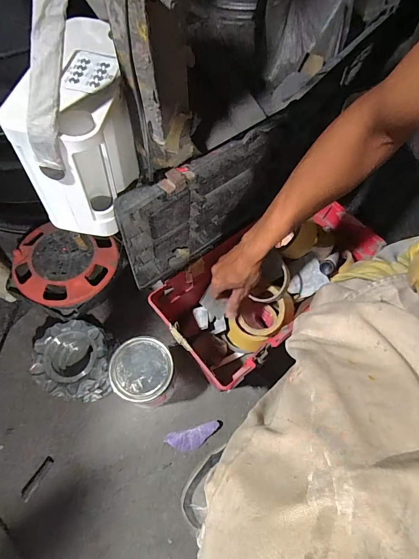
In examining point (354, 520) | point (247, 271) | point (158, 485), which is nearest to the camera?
point (354, 520)

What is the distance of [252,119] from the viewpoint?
0.87 m

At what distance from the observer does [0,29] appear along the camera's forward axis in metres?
0.42

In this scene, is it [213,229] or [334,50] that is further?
[334,50]

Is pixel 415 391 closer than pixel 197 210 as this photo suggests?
Yes

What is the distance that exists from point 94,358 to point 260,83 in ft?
3.13

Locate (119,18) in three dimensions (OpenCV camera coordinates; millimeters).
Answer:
(-79, -228, 286)

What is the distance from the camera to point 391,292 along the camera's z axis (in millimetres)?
298

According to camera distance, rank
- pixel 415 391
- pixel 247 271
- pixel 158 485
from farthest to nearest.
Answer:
pixel 158 485, pixel 247 271, pixel 415 391

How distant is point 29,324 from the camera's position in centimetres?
66.7

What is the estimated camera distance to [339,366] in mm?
257

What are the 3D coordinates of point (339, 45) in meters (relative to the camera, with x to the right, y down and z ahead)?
(0.325, -0.584, 0.822)

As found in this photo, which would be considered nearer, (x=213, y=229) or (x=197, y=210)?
(x=197, y=210)

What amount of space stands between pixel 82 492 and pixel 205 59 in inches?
41.05

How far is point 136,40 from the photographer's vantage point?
0.963ft

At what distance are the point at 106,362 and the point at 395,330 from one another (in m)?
0.48

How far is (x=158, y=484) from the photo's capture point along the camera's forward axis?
0.56 m

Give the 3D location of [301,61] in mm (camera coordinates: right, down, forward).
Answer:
(231, -547, 826)

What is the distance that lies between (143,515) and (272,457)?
1.511 feet

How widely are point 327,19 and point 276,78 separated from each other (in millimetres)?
160

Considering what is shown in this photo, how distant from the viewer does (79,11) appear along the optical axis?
0.39m

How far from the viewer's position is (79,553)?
1.689ft

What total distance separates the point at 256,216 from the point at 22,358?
1.735ft
